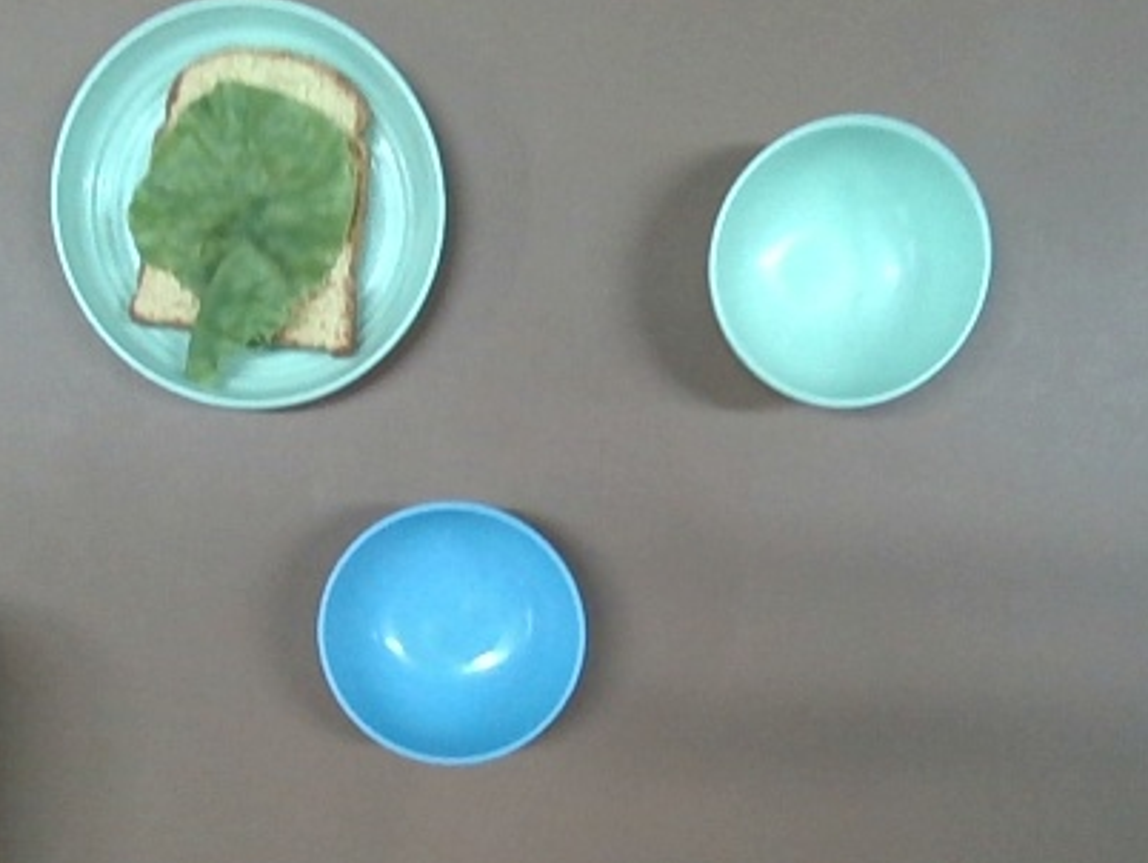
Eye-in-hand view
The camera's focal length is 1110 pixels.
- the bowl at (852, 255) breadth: 0.13 m
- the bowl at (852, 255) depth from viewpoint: 0.57 m
